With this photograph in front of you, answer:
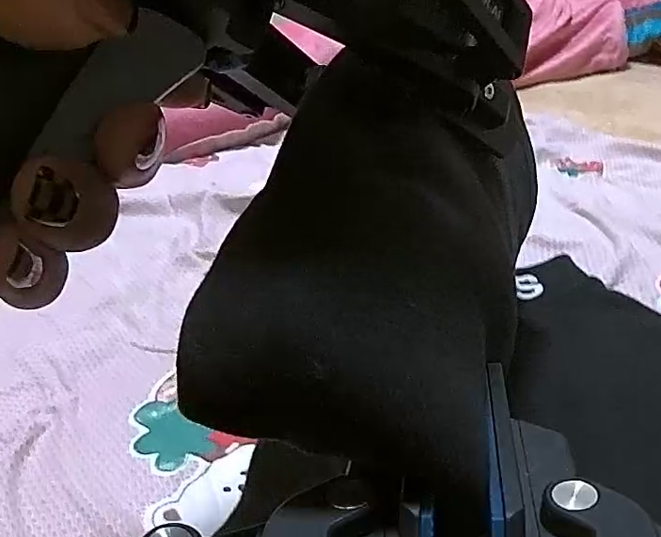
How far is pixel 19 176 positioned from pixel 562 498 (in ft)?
0.35

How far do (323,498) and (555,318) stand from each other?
251 mm

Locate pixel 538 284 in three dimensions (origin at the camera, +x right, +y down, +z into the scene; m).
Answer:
(0.125, 0.010, 0.333)

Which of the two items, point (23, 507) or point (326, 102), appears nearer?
point (326, 102)

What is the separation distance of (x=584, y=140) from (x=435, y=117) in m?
0.57

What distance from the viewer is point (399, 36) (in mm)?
118

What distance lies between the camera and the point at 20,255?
108 millimetres

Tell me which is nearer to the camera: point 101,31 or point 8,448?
point 101,31

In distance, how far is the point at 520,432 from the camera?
9.2 centimetres

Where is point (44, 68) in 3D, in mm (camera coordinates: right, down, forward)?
(-55, -35, 93)

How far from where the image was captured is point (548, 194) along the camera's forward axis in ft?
1.62

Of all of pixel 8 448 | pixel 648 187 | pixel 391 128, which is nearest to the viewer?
pixel 391 128

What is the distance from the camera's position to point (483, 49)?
117mm

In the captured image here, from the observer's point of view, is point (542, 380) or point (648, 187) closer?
point (542, 380)

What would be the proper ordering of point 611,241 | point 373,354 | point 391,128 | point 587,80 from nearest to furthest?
point 373,354 < point 391,128 < point 611,241 < point 587,80

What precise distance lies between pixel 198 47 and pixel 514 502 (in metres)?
0.11

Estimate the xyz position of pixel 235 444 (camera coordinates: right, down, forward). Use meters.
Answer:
(-0.048, 0.083, 0.265)

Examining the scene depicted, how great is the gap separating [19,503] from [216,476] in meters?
0.10

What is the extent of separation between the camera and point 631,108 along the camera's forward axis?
0.89m

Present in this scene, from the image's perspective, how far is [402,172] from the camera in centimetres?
11.7

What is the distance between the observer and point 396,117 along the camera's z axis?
5.00 inches

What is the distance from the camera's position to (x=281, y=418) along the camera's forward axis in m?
0.09

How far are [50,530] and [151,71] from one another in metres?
0.20
